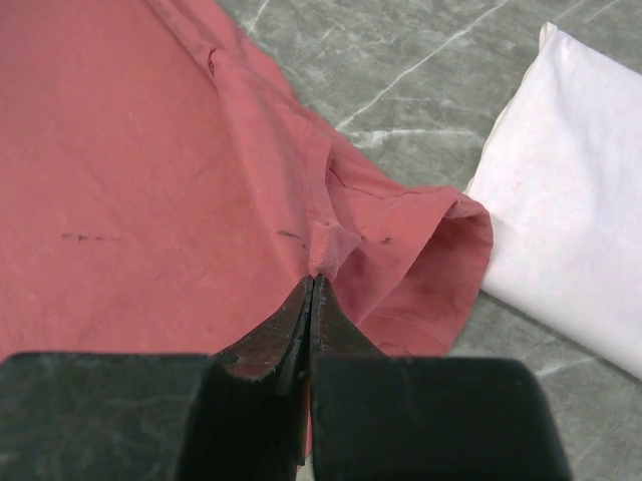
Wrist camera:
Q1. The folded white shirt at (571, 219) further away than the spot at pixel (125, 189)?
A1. No

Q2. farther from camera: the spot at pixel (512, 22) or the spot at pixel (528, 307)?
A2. spot at pixel (512, 22)

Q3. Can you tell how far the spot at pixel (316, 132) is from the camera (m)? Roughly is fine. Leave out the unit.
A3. 0.30

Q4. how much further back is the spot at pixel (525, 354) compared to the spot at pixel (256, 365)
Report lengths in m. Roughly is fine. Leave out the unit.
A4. 0.22

